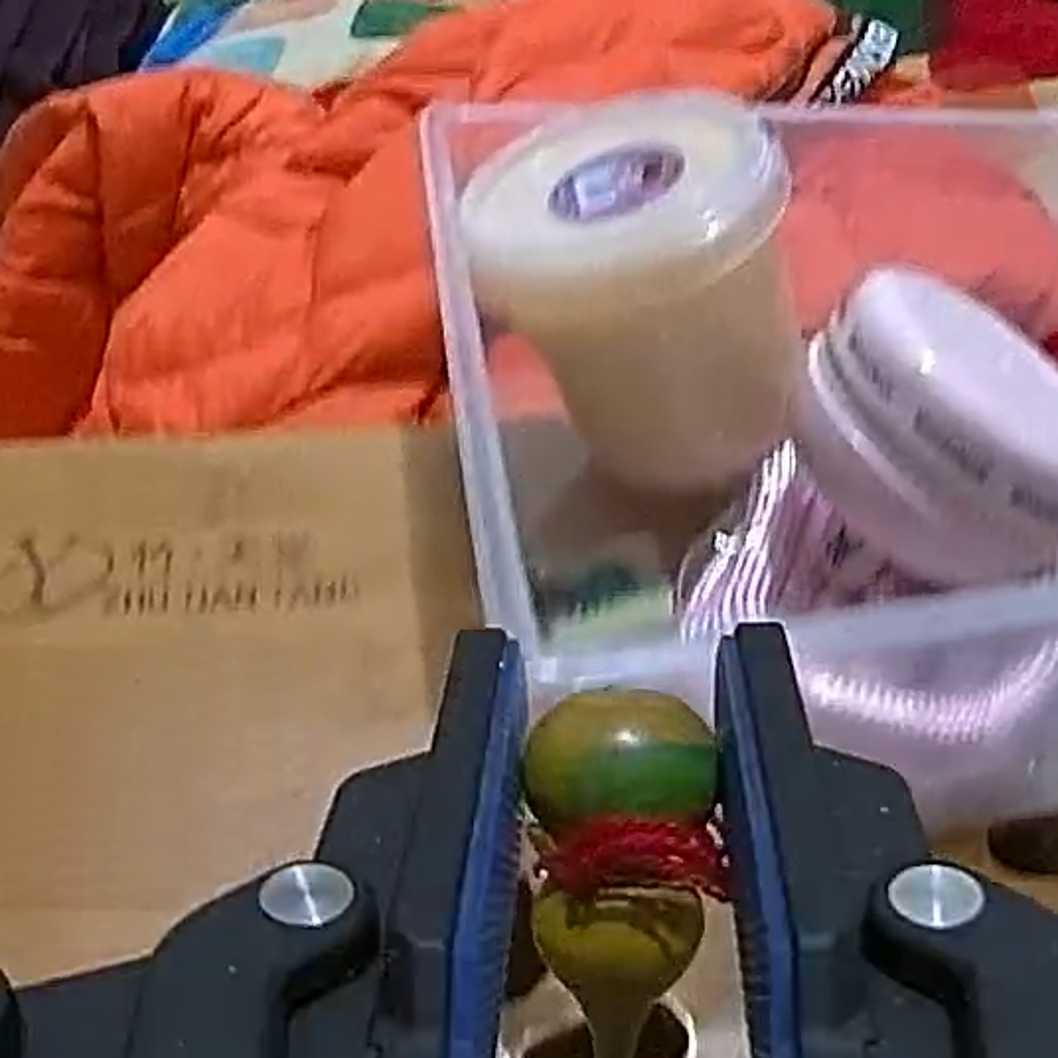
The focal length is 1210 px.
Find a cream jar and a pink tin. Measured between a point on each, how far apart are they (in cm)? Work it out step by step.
Cream jar: at (628, 263), depth ≈ 22.1 cm
Pink tin: at (942, 425), depth ≈ 19.7 cm
Difference in the image plane ≈ 5.9 cm
Depth difference = 22.1 − 19.7 = 2.4 cm
Total distance = √(difference in the image plane² + depth difference²) = √(5.9² + 2.4²) = 6.4 cm
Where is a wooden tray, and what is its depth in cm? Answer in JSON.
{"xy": [151, 664], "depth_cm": 22.6}
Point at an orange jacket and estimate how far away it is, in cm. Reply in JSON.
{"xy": [235, 245], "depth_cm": 38.3}
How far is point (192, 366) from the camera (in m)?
0.34
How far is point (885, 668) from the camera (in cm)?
16.2
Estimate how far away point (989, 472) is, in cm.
19.6
